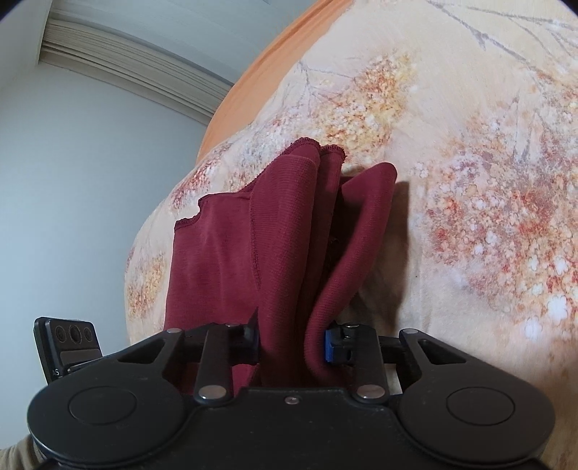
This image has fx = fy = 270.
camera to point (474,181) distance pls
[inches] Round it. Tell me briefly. Point (474,181) lies at roughly 5 in from the camera.
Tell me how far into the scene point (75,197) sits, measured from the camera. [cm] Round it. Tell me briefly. Point (75,197) is at a depth of 135 cm.
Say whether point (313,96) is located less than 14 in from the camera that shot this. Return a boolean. true
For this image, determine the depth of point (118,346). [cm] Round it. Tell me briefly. Looking through the camera, point (118,346) is about 126 cm away.
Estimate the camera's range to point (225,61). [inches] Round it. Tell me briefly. Seen from the camera, point (225,61) lies at a depth of 72 in.
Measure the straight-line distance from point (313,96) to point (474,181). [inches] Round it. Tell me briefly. The vector from point (313,96) to point (474,181) has a length of 9 in.
